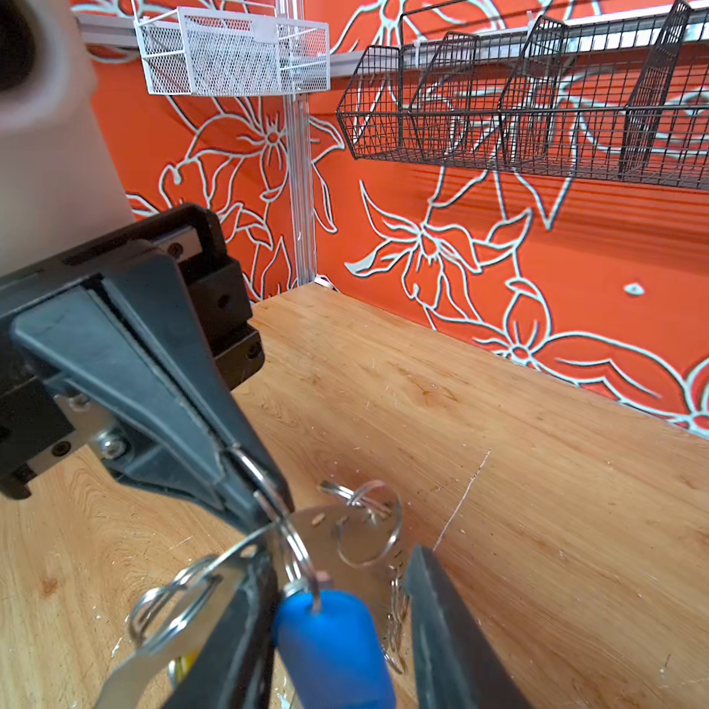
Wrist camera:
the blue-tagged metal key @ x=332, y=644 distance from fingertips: 1.6 cm
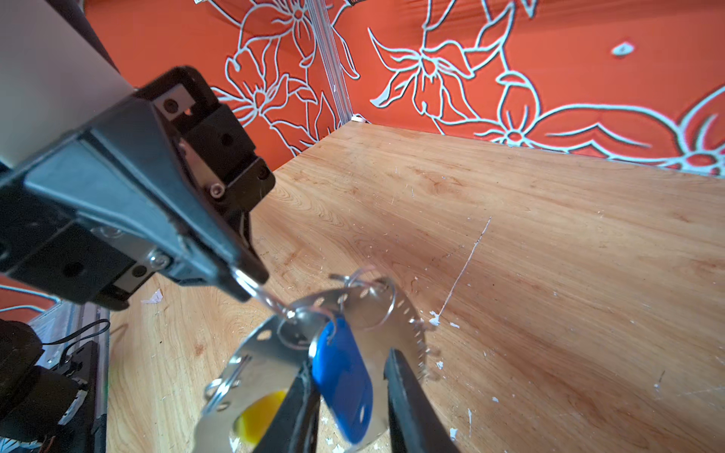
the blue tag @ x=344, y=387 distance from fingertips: 1.3 cm
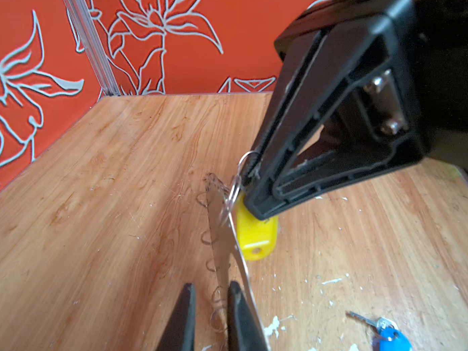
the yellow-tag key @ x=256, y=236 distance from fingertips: 3.7 cm
